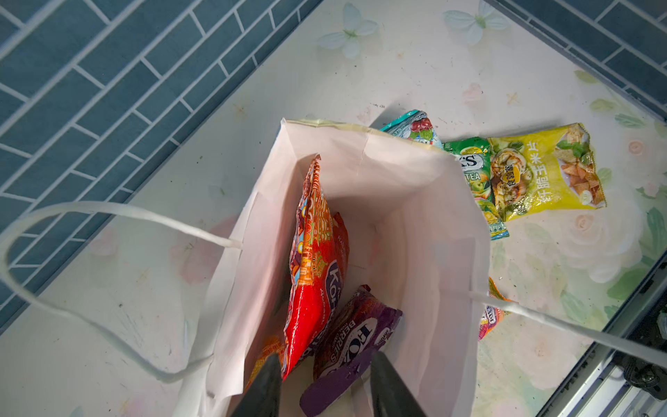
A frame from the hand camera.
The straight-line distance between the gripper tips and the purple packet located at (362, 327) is 18.2 centimetres.
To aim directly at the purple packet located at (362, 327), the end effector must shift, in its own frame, down.
